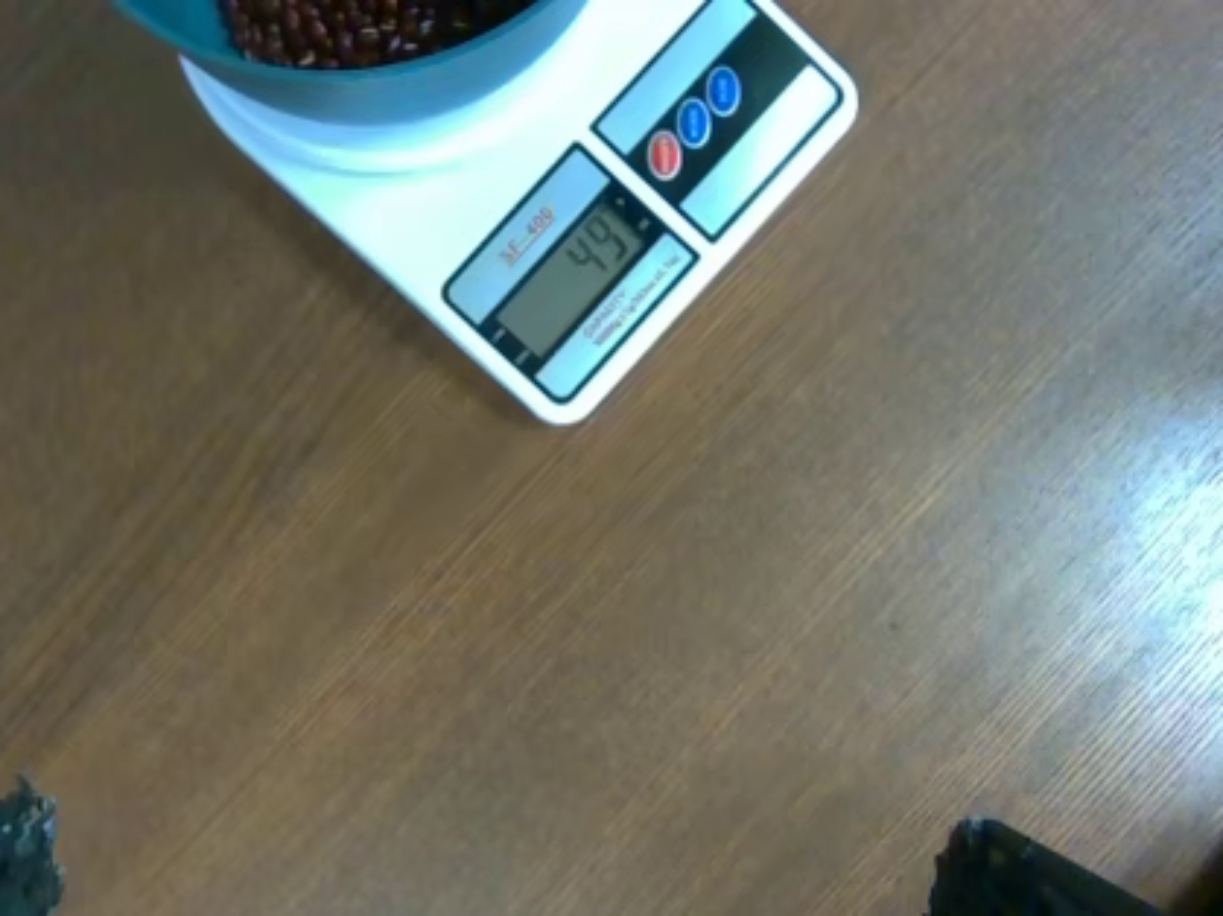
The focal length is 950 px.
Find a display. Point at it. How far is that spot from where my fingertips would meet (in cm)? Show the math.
Where the fingertips would meet: pixel (501, 863), depth ≈ 9.5 cm
Display: pixel (596, 258), depth ≈ 31.0 cm
Forward = object depth − fingertip depth = 31.0 − 9.5 = 21.5 cm
Right of the fingertips ≈ 2.9 cm
Down from the fingertips ≈ -12.2 cm
Total distance = √(forward² + right² + down²) = √(21.5² + 2.9² + (-12.2)²) = 24.9 cm
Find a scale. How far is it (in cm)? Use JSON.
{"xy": [550, 208], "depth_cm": 30.9}
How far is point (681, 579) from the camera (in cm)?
32.1
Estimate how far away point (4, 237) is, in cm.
33.8
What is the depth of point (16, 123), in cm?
34.1
